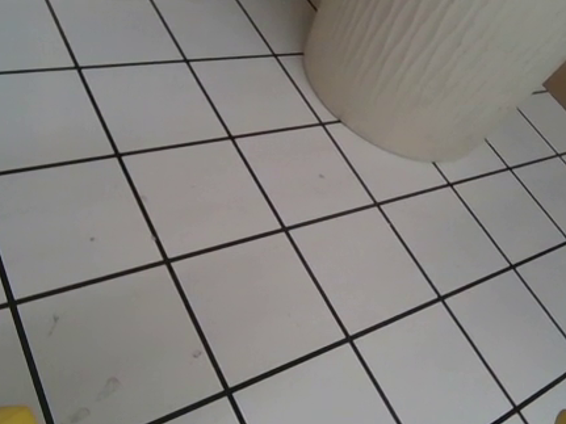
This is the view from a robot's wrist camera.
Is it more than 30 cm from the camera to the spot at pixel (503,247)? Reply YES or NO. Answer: YES
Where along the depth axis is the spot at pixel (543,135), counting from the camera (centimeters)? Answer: 64
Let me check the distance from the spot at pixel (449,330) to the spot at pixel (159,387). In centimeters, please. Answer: 23
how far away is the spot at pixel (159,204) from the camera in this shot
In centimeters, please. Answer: 39
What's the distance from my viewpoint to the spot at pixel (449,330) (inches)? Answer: 16
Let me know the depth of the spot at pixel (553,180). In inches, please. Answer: 23
